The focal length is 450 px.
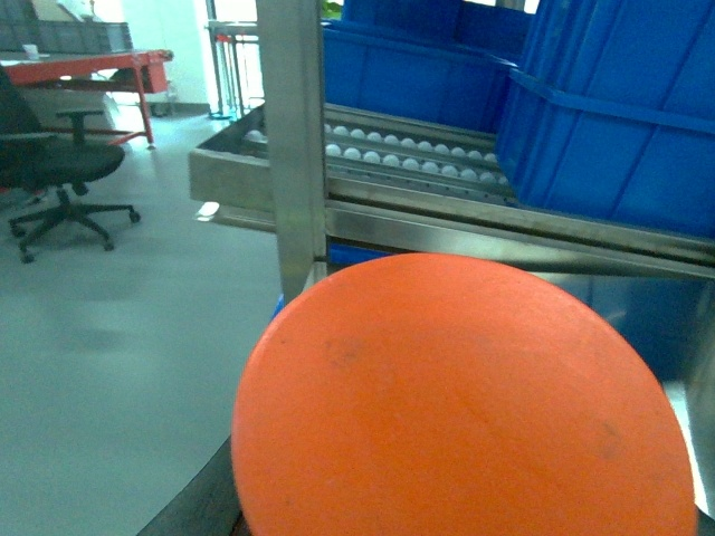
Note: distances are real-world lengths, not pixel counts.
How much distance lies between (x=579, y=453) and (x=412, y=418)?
0.076ft

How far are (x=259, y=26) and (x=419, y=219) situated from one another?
29.3cm

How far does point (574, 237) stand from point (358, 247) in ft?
1.001

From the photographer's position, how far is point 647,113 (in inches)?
22.72

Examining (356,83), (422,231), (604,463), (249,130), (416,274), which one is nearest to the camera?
(604,463)

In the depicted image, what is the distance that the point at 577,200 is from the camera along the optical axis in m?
0.660

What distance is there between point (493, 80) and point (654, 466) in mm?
1095

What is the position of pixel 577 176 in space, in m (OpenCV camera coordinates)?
(0.302, -0.145, 0.643)

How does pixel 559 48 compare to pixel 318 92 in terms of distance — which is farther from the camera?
pixel 559 48

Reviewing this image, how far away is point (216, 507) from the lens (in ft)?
0.222

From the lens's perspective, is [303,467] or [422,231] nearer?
[303,467]

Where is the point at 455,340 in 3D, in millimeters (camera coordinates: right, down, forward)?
(14, 10, 71)

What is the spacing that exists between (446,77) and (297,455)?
108.5 centimetres

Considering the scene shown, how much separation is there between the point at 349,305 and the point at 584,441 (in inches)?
1.61

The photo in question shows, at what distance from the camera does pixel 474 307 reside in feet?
0.250

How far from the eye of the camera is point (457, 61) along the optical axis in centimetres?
99.0

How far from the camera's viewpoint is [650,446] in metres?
0.062

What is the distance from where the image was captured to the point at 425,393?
65 mm

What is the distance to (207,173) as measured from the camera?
611 mm

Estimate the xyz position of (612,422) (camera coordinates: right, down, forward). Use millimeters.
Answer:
(35, 21, 64)

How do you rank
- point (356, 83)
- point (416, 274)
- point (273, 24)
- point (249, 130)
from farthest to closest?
point (356, 83) > point (249, 130) > point (273, 24) > point (416, 274)

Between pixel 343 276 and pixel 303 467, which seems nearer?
pixel 303 467

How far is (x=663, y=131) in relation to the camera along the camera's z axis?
23.43 inches
